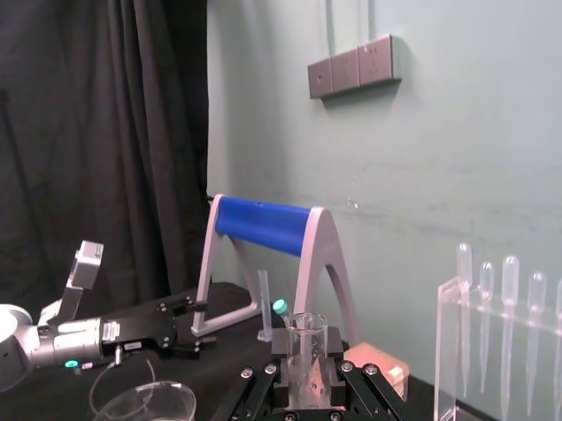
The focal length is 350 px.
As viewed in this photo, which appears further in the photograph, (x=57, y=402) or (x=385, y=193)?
(x=385, y=193)

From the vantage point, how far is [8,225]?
1104 mm

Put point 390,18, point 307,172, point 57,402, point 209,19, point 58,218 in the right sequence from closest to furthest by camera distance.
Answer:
1. point 57,402
2. point 390,18
3. point 307,172
4. point 58,218
5. point 209,19

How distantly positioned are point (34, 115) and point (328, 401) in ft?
4.262

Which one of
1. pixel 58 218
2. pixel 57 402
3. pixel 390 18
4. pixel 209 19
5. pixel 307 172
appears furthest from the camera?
pixel 209 19

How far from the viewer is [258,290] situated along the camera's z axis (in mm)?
764

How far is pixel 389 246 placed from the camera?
847 millimetres

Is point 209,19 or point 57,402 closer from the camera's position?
point 57,402

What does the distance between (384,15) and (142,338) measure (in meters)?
0.792

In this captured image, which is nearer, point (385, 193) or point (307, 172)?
point (385, 193)

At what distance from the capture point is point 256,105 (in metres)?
1.202

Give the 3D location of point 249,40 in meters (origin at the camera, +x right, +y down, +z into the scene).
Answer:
(-0.107, -0.574, 1.178)

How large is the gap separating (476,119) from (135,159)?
93.2 cm

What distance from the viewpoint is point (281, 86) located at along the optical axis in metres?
1.079

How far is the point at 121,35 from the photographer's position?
1057 millimetres

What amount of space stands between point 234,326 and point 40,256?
32.67 inches

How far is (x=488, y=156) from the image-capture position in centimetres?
63.9

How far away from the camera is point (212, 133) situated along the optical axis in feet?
4.856

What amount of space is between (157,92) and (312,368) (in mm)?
999

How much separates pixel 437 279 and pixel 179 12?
46.05 inches

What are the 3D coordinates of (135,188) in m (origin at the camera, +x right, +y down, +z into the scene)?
(-0.453, -0.068, 1.091)

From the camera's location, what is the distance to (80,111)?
45.33 inches

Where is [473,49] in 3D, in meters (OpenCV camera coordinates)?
(0.354, -0.297, 0.634)
